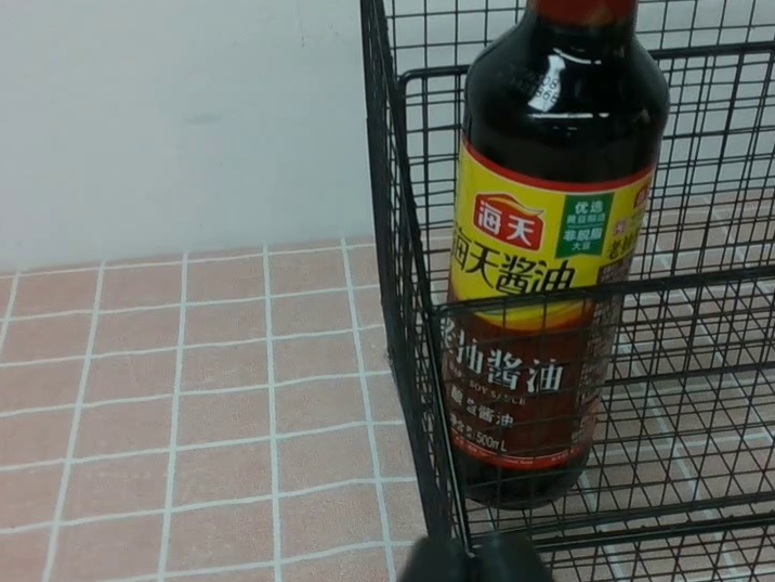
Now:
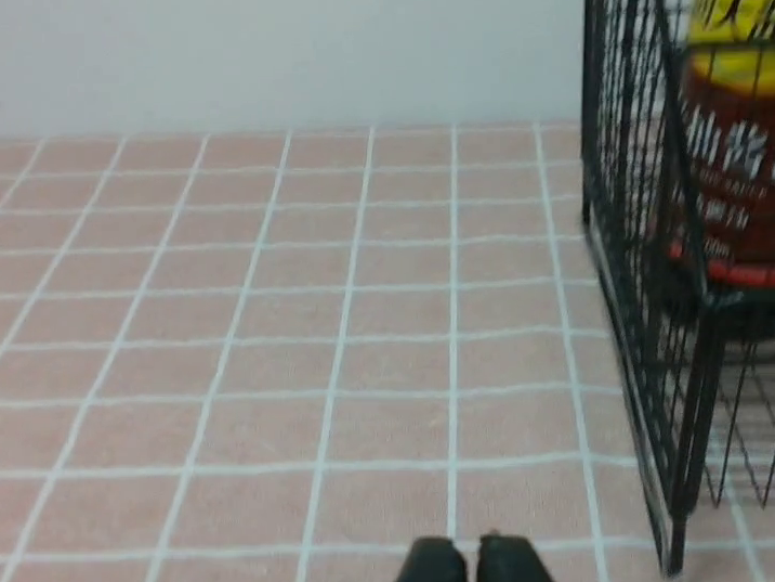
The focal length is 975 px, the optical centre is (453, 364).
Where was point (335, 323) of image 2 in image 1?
[160, 492]
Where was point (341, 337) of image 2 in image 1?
[167, 508]
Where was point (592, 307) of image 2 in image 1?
[401, 450]
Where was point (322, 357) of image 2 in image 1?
[149, 533]
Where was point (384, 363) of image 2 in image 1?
[211, 532]
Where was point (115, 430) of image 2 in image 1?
out of view
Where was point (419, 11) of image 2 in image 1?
[219, 150]
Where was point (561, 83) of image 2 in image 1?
[363, 203]
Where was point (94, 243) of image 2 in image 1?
out of view
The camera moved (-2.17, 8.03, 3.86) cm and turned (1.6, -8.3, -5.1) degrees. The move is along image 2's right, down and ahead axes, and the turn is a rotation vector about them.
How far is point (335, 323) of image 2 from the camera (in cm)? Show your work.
In image 1: (160, 492)
Lens distortion: small
With the camera's turn undone = (160, 492) rotated by (-1.6, 8.3, 5.1) degrees = (297, 495)
Disparity in y = 495 - 323 = 172 px
Pixels from centre = 495 - 364 = 131 px
Depth = (focal length · move down - pixels from centre · move ahead) / disparity = (975 · 8.03 - 131 · 3.86) / 172 = (7829.25 - 505.66) / 172 = 7323.59 / 172 = 42.6 cm
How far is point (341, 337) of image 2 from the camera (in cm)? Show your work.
In image 1: (167, 508)
Lens distortion: small
With the camera's turn undone = (167, 508) rotated by (-1.6, 8.3, 5.1) degrees = (302, 512)
Disparity in y = 512 - 337 = 175 px
Pixels from centre = 512 - 364 = 148 px
Depth = (focal length · move down - pixels from centre · move ahead) / disparity = (975 · 8.03 - 148 · 3.86) / 175 = (7829.25 - 571.28) / 175 = 7257.97 / 175 = 41.5 cm
